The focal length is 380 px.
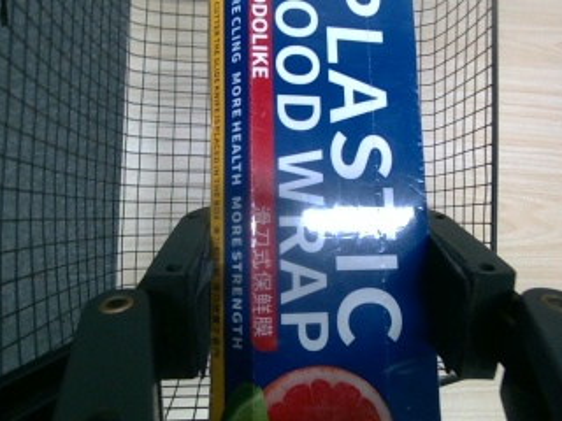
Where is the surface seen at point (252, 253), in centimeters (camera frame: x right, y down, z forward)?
(-0.6, 0.9, 7.9)

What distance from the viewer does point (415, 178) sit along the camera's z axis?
3.50 inches

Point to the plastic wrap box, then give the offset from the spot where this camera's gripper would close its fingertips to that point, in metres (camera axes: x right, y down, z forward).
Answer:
[332,211], offset (0.004, -0.007, -0.030)

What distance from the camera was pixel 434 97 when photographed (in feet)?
1.184

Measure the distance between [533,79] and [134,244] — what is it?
1.336 ft

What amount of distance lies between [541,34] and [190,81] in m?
0.342

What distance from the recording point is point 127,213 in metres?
0.329

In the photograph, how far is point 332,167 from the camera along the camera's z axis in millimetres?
85

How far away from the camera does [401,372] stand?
81mm

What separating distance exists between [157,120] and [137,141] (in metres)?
0.025

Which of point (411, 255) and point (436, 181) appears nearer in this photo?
point (411, 255)

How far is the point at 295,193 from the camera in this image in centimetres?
8.3

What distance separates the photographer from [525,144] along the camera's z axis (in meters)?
0.371

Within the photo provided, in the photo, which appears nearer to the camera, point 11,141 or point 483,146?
point 483,146

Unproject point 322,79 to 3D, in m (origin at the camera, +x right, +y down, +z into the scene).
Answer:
(0.009, -0.030, 0.088)

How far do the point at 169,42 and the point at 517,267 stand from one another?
1.268ft

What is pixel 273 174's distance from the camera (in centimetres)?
8.2
